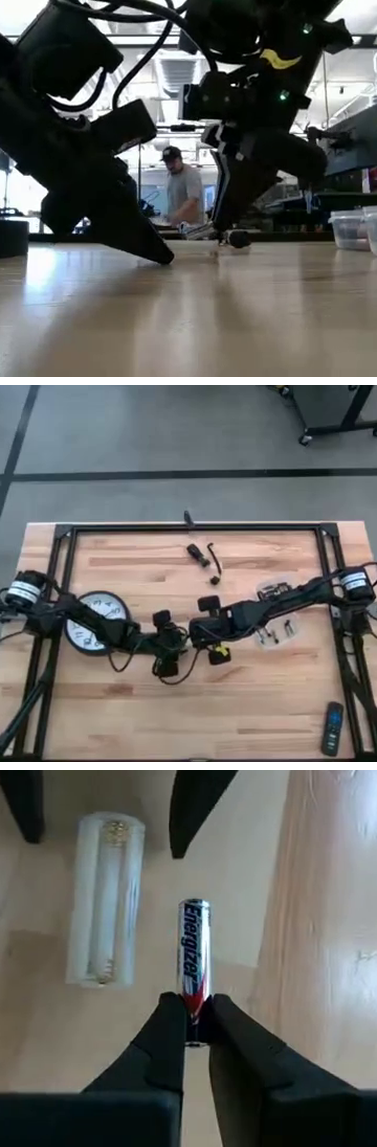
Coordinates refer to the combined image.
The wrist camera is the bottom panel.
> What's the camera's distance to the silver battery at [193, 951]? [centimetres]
Roughly 11.1 cm
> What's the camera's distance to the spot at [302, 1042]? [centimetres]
Roughly 16.4 cm
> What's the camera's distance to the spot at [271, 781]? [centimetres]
Roughly 15.6 cm
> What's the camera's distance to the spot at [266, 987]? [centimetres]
Roughly 15.7 cm
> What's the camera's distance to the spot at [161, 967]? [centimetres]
Roughly 14.0 cm
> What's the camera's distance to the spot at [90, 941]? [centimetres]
Roughly 11.8 cm
